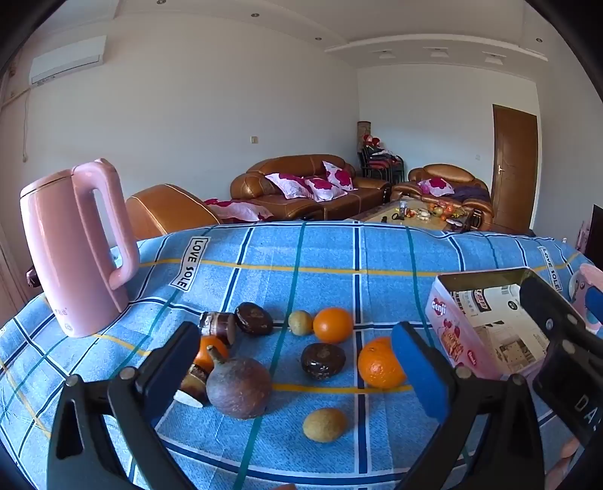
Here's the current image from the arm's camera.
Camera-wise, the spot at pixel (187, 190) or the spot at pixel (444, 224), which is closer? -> The spot at pixel (444, 224)
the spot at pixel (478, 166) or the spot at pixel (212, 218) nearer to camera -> The spot at pixel (212, 218)
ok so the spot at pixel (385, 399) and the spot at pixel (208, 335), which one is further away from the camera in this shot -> The spot at pixel (208, 335)
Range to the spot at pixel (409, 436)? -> 0.112 m
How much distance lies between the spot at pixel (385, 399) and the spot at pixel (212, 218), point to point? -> 0.995 m
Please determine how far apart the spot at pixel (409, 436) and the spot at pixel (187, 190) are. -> 2.386 m
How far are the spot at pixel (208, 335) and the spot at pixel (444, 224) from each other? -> 1.743 m
